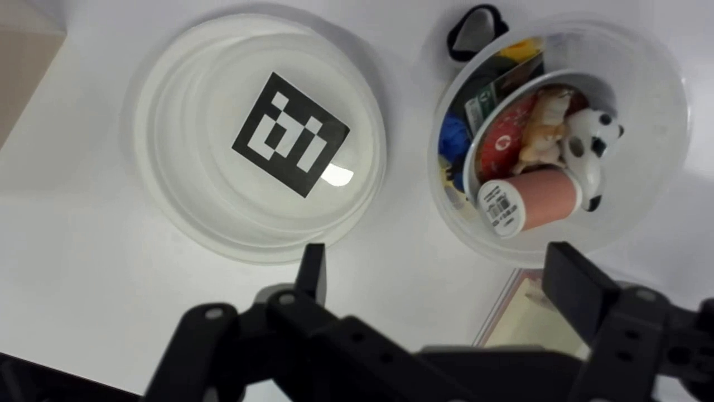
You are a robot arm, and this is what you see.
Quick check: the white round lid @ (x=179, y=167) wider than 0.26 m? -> No
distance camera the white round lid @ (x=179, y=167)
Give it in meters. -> 0.255 m
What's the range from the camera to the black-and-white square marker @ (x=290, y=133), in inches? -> 9.6 in
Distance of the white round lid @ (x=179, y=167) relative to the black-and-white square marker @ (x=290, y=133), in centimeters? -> 7.4 cm
